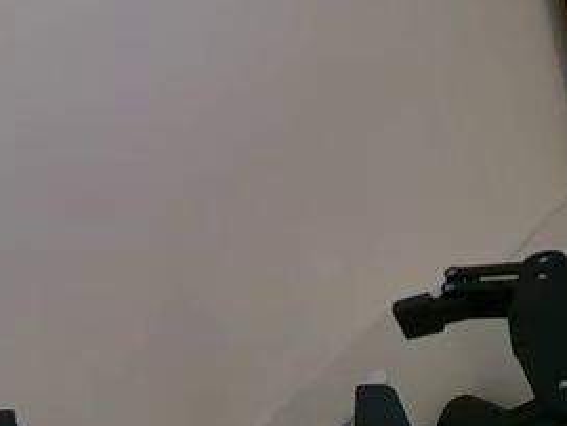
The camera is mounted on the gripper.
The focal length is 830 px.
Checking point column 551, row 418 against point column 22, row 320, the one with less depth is point column 551, row 418.
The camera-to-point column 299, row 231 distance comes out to 634 mm.
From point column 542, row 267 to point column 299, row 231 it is 289 mm.
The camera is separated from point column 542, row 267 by 361 mm.
